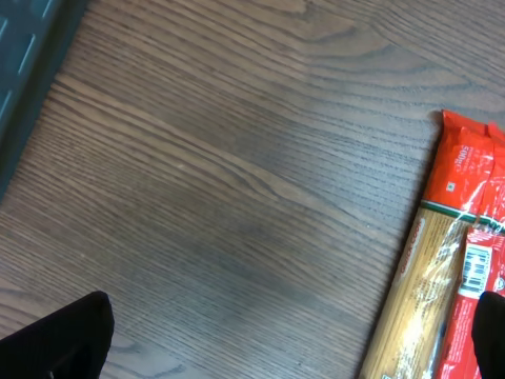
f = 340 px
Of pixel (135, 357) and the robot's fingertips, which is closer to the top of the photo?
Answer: The robot's fingertips.
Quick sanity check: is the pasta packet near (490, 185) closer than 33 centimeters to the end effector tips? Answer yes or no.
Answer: Yes.
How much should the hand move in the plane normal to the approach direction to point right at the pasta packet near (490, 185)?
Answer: Right 12.9 centimeters and down 2.0 centimeters.
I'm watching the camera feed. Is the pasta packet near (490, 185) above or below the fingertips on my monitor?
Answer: Above.
